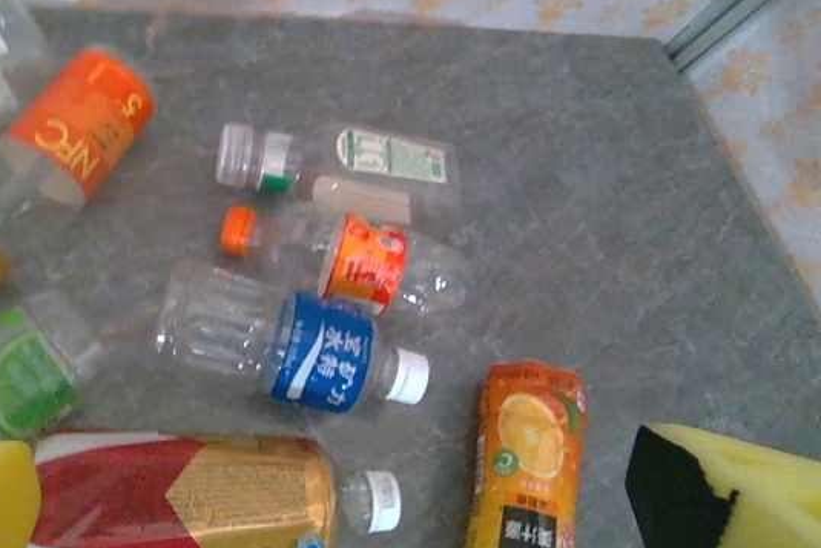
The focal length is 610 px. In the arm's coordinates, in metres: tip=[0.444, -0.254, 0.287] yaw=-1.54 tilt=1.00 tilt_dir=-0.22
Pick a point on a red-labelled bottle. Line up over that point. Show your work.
Red-labelled bottle: pixel (184, 510)
Spot straight below the gripper: (171, 524)
Gap right in the image ≈ 0.005 m
Gap up in the image ≈ 0.006 m
Image right, in the arm's axes = (cos(yaw), sin(yaw)) = (cos(-1.54), sin(-1.54)) = (0.031, -1.000)
Image up, in the arm's axes = (-sin(yaw), cos(yaw)) = (1.000, 0.031)
Move = gap right · image right + gap up · image up = 0.005 · (0.031, -1.000) + 0.006 · (1.000, 0.031) = (0.006, -0.005) m
Target = tip + move = (0.444, -0.254) + (0.006, -0.005) = (0.450, -0.259) m
Distance to move = √(0.006² + (-0.005)²) = 0.008 m
Lined up before the move (within 0.02 m)? 0.008 < 0.02, so yes
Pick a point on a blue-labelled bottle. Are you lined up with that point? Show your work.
Blue-labelled bottle: pixel (318, 358)
Spot straight below the gripper: (171, 524)
Gap right in the image ≈ 0.068 m
Gap up in the image ≈ 0.081 m
Image right, in the arm's axes = (cos(yaw), sin(yaw)) = (cos(-1.54), sin(-1.54)) = (0.031, -1.000)
Image up, in the arm's axes = (-sin(yaw), cos(yaw)) = (1.000, 0.031)
Move = gap right · image right + gap up · image up = 0.068 · (0.031, -1.000) + 0.081 · (1.000, 0.031) = (0.083, -0.065) m
Target = tip + move = (0.444, -0.254) + (0.083, -0.065) = (0.527, -0.319) m
Distance to move = √(0.083² + (-0.065)²) = 0.105 m
Lined up (within 0.02 m)? 0.105 ≥ 0.02, so no
